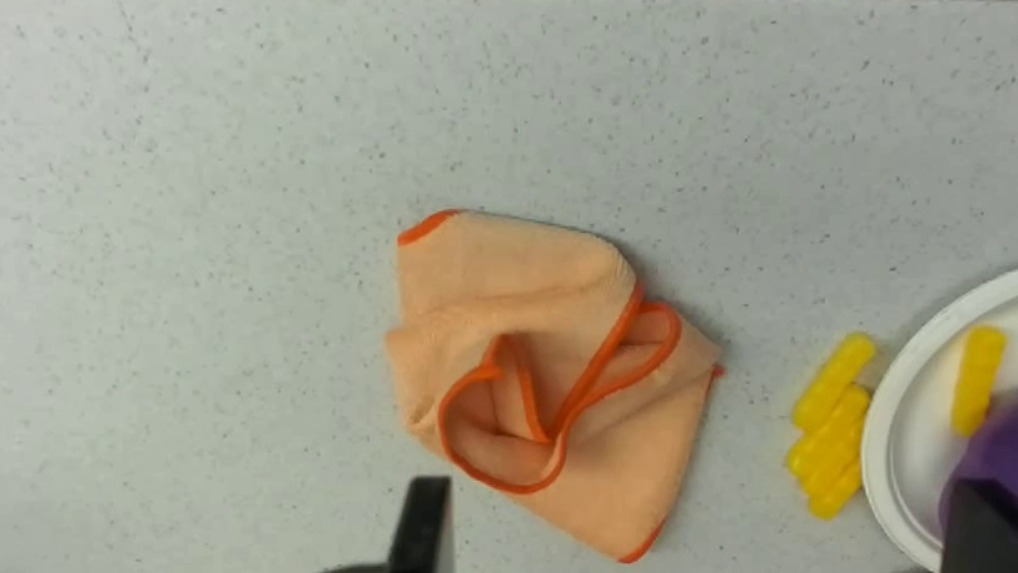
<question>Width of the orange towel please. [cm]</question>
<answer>16.6</answer>
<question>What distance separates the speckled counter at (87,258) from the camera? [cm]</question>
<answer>44.2</answer>
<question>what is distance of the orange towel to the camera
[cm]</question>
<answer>41.4</answer>
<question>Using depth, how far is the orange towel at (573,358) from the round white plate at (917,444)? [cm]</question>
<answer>17.7</answer>
